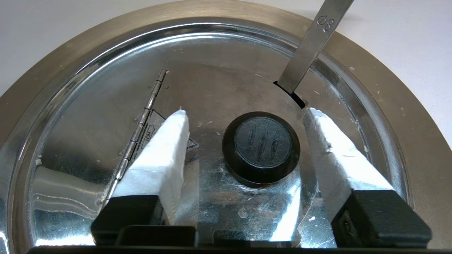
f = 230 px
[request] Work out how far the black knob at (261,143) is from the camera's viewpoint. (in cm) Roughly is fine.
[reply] 12
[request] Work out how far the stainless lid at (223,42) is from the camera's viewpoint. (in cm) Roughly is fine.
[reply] 19
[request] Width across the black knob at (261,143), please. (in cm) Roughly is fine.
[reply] 4
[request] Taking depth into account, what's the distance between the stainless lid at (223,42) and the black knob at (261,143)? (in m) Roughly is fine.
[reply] 0.11
